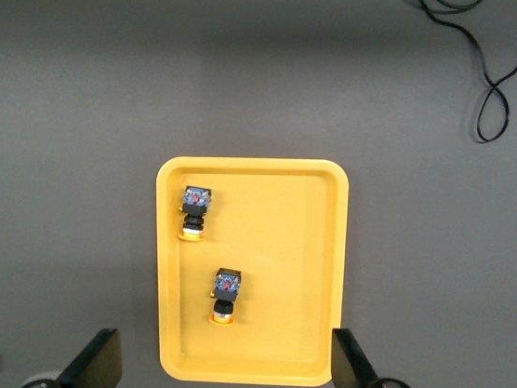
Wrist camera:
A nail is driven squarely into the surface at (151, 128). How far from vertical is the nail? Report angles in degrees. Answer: 0
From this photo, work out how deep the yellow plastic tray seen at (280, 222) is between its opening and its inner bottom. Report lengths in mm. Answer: 28
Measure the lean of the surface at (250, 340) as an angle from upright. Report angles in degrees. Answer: 90
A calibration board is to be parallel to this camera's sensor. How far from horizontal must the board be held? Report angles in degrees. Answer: 5
